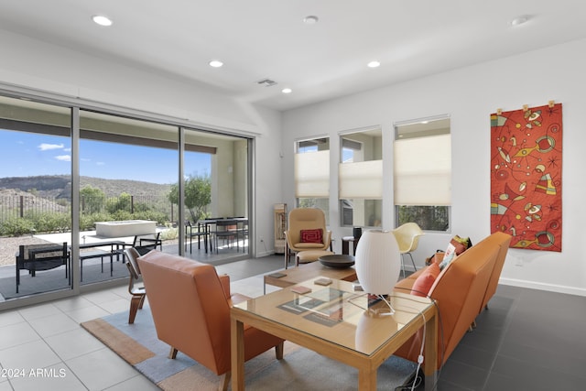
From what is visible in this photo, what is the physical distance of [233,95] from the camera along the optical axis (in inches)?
232

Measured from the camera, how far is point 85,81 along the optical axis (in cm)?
411

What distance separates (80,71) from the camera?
13.4 feet

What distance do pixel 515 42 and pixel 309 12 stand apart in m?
2.62

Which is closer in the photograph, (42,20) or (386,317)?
(386,317)

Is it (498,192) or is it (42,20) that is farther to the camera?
(498,192)

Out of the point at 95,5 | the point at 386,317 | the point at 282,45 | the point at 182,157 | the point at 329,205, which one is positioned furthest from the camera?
the point at 329,205

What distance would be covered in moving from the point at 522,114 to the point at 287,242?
146 inches

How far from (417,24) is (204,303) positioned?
11.4 ft

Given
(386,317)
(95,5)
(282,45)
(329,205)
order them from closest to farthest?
(386,317)
(95,5)
(282,45)
(329,205)

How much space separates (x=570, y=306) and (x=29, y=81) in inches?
256

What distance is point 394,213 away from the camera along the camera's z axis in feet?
17.6

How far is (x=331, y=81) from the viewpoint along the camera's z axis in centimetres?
518

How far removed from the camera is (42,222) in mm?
3953

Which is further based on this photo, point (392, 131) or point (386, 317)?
point (392, 131)

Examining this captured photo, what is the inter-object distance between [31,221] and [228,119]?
3290mm

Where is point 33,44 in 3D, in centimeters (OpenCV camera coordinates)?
(-300, -175, 371)

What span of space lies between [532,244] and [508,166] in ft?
3.44

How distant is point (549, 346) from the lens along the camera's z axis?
263 centimetres

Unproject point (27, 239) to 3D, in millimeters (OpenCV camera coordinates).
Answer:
(-3178, 527, 3855)

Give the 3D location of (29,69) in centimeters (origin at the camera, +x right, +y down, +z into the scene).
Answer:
(-300, -144, 367)

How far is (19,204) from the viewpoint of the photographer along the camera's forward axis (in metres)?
3.79

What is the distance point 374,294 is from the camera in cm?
204
